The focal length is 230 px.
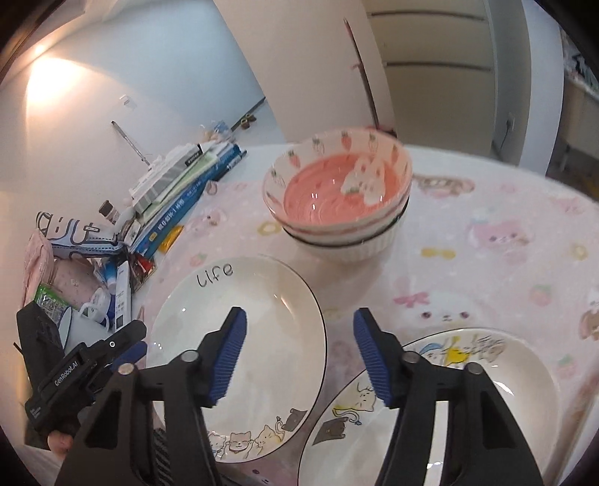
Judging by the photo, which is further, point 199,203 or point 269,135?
point 269,135

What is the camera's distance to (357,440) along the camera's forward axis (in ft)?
0.400

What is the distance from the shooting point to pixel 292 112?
1.521 m

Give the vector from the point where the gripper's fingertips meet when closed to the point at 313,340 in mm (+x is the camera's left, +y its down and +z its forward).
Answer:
(-11, 38, 55)

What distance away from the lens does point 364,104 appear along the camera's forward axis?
124.6 cm

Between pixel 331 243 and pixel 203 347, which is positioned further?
pixel 331 243

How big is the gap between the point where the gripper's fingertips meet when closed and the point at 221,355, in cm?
5.9

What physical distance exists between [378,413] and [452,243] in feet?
0.552

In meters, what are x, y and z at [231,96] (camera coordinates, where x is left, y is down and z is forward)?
(0.944, -2.176, 2.560)

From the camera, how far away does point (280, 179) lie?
205 mm

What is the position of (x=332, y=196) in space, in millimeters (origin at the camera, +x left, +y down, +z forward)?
(-33, -56, 226)

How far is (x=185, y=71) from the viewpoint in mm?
1830

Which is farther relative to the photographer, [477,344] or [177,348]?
[177,348]

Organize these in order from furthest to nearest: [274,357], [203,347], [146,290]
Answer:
1. [146,290]
2. [274,357]
3. [203,347]

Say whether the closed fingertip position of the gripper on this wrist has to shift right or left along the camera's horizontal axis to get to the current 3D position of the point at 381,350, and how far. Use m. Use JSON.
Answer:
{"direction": "right", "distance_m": 0.031}

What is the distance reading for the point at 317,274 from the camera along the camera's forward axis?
226mm

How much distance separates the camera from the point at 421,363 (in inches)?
2.70

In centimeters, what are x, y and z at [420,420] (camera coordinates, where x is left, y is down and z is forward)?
(-3.4, 4.8, 4.5)

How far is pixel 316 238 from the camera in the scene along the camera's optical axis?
0.526ft

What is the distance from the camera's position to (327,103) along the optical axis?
1352 mm

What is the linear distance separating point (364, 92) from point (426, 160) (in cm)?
130.0

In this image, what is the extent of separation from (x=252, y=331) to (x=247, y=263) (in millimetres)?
72

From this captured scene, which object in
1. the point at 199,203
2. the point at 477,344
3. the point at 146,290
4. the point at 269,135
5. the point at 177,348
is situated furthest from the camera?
the point at 269,135

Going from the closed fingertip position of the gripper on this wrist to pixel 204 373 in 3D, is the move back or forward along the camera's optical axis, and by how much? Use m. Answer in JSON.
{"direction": "back", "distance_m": 0.060}

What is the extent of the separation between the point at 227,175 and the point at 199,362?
41.3 cm

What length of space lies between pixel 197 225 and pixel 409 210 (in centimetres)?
30.9

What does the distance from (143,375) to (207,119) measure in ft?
9.941
